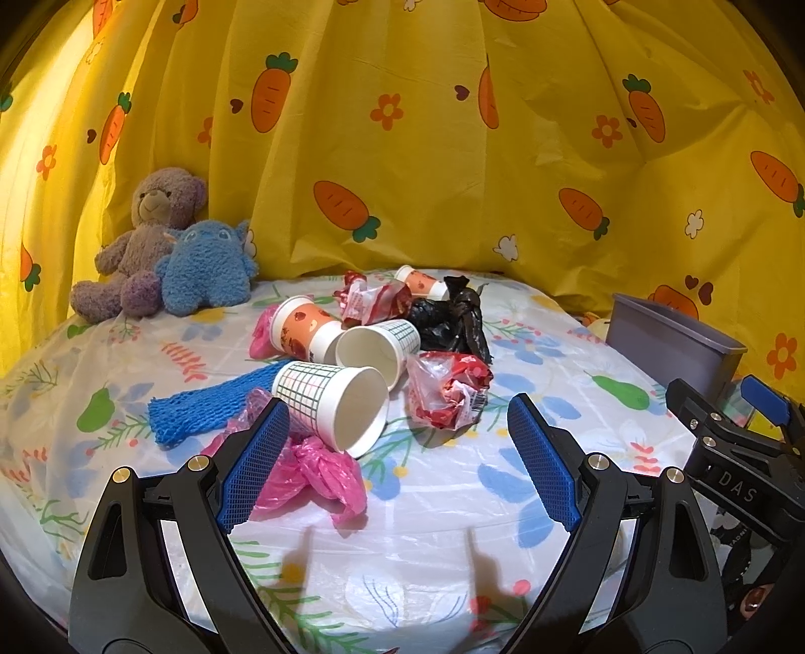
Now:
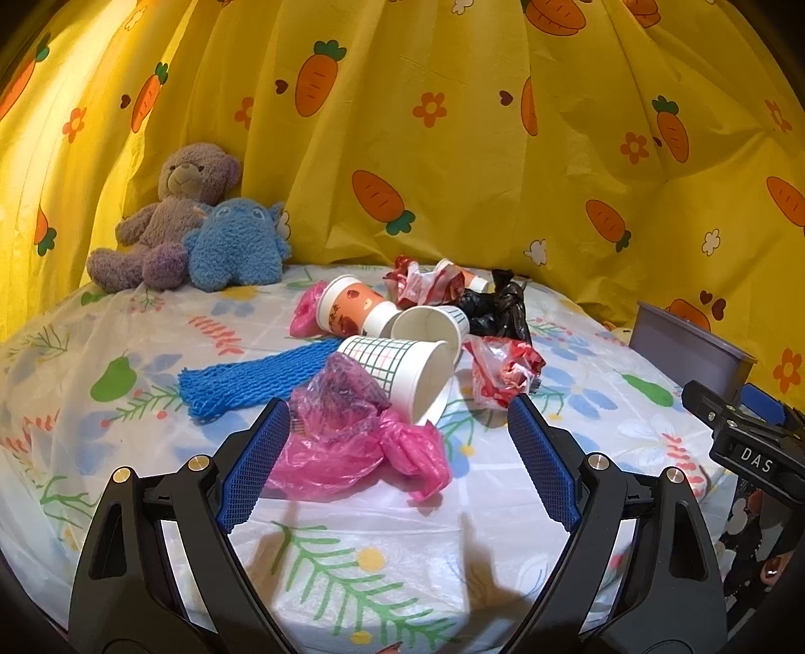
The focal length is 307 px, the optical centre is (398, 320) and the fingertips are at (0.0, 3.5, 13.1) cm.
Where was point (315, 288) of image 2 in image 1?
[270, 309]
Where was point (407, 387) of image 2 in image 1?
[328, 415]
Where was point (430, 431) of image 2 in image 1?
[345, 460]
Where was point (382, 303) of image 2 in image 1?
[327, 323]
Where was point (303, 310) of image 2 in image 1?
[260, 333]
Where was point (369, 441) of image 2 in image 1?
[285, 470]
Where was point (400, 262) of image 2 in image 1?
[348, 278]
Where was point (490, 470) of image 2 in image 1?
[421, 492]
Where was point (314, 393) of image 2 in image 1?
[245, 423]
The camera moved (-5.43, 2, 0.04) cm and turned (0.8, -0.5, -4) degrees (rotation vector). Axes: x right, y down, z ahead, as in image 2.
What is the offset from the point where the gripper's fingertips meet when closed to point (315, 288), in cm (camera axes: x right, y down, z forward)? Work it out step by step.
In image 1: (270, 309)
Lens distortion: too large to triangulate
Estimated depth ≈ 34.1 cm
Right of the camera ≈ -9.5 cm
Down from the camera ≈ -3.7 cm
From the fingertips = (right, down, depth) - fingertips = (-9.5, -3.7, 34.1) - (0.0, 3.5, 13.1) = (-9.5, -7.2, 21.0) cm
Is that point where the fingertips would close? no
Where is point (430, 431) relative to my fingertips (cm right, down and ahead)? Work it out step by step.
In image 1: (345, 460)
Lens distortion: too large to triangulate
Estimated depth ≈ 16.6 cm
Right of the camera ≈ 1.8 cm
Down from the camera ≈ 6.3 cm
From the fingertips = (right, down, depth) - fingertips = (1.8, 6.3, 16.6) - (0.0, 3.5, 13.1) = (1.8, 2.8, 3.5) cm
Is that point where the fingertips would close? no
